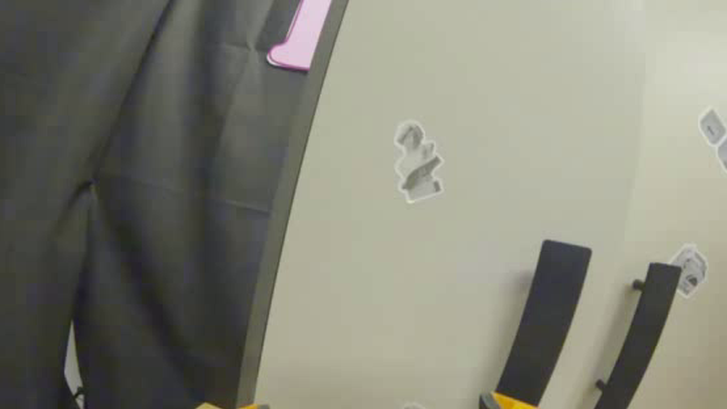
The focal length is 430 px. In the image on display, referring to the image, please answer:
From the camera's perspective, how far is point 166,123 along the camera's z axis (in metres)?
0.893

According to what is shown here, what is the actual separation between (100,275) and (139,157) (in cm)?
33.5

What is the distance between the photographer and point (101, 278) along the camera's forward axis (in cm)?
84.5

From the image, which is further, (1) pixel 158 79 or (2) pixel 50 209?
(1) pixel 158 79

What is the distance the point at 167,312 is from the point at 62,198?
0.381 m

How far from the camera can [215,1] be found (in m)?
0.932

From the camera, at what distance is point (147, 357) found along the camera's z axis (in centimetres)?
85.7

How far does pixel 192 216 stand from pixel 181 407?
54.6cm

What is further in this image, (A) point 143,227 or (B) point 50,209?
(A) point 143,227

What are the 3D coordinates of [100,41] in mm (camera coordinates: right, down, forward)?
(-612, -424, 762)

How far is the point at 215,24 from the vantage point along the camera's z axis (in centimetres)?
92.6

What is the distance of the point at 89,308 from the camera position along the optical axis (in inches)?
32.86

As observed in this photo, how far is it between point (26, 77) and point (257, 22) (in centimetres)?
57.8

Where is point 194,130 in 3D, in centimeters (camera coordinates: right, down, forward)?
(-39.1, -19.3, 90.0)

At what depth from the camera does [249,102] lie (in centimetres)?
91.6

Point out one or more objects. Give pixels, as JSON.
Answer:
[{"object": "handle", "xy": [545, 320]}]

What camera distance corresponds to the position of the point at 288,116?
3.010 feet
